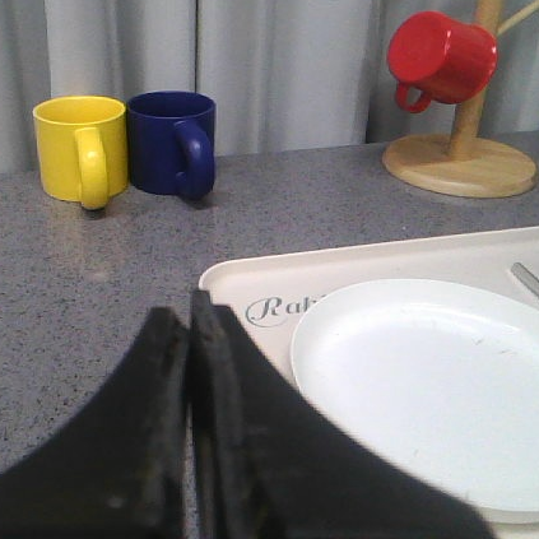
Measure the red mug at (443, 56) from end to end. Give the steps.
Real span ≈ 9.3 cm
Edge pixels: (390, 68), (496, 46)
Apparent span = √((496 - 390)² + (68 - 46)²) = 108 px
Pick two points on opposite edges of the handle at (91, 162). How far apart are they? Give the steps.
Real span ≈ 7.4 cm
Edge pixels: (88, 127), (96, 208)
Apparent span = √((96 - 88)² + (208 - 127)²) = 81 px
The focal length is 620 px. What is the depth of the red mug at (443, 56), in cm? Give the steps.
Depth = focal length × real span / apparent span = 620 × 9.3 / 108 = 53.4 cm
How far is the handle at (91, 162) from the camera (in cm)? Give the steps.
Depth = focal length × real span / apparent span = 620 × 7.4 / 81 = 56.6 cm
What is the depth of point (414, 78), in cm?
55.2
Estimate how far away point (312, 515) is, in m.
0.058
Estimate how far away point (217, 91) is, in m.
0.663
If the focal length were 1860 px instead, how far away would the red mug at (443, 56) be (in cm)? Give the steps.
Depth = focal length × real span / apparent span = 1860 × 9.3 / 108 = 160.2 cm
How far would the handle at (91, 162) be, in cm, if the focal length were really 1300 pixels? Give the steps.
Depth = focal length × real span / apparent span = 1300 × 7.4 / 81 = 118.8 cm
